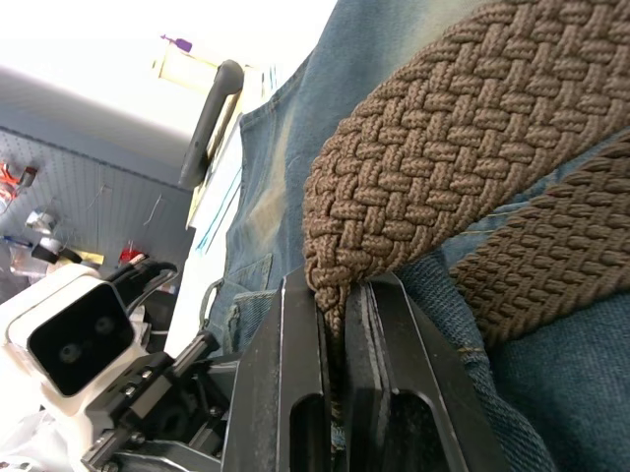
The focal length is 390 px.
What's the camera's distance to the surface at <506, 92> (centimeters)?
6.8 cm

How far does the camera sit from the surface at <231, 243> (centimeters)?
45.2 cm

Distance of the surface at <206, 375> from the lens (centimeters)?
18.4 cm

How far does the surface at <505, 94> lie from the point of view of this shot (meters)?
0.068 m

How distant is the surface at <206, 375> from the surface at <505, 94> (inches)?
6.8 in

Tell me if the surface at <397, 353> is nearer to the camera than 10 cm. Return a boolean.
true

